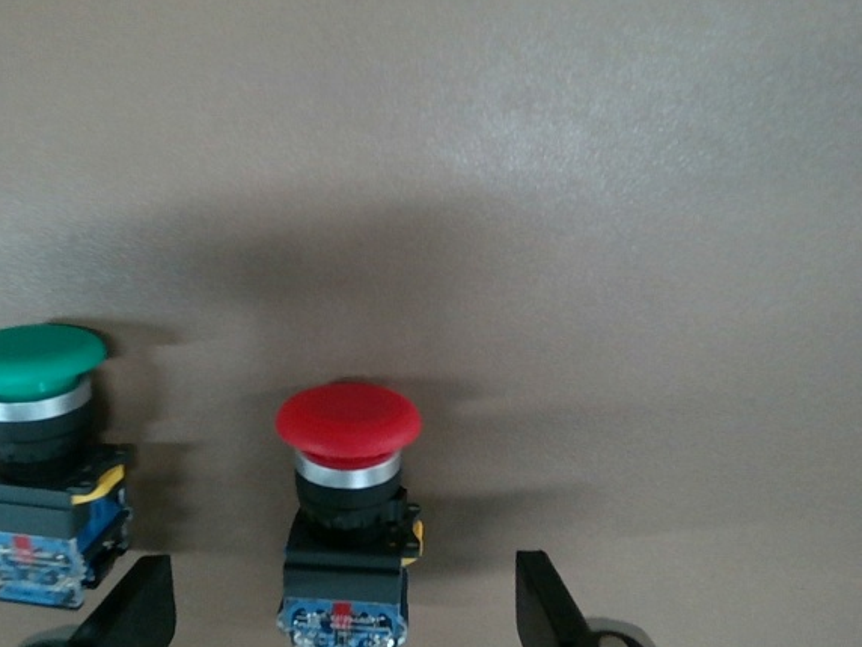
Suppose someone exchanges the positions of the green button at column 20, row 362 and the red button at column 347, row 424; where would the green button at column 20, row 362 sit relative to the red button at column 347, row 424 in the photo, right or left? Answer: right
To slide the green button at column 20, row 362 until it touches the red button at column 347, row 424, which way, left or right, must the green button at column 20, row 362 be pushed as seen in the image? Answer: right
